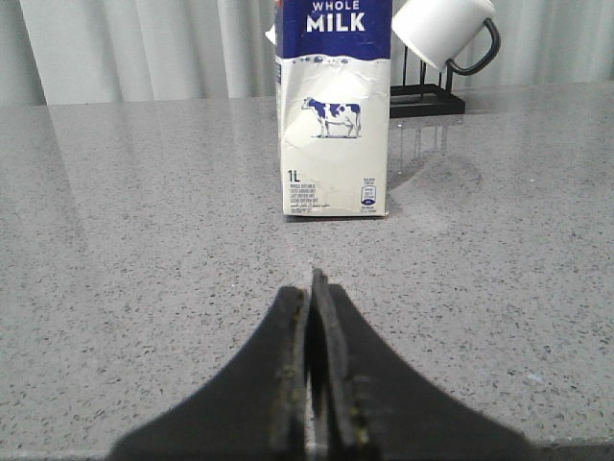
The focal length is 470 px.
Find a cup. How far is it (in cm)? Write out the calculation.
Position in the image: (436, 29)
Edge pixels: (399, 37), (499, 37)
Span in the image = 499 − 399 = 100 px
Actual span ≈ 10.9 cm
Distance from the camera = focal length × actual span ÷ span in the image = 470 × 10.9 ÷ 100 = 51.2 cm
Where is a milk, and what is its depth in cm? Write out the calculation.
Position in the image: (333, 43)
Edge pixels: (277, 108), (389, 108)
Span in the image = 389 − 277 = 112 px
Actual span ≈ 7.2 cm
Distance from the camera = focal length × actual span ÷ span in the image = 470 × 7.2 ÷ 112 = 30.2 cm
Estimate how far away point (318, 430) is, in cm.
10.1
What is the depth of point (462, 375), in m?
0.203
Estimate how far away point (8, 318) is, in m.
0.256
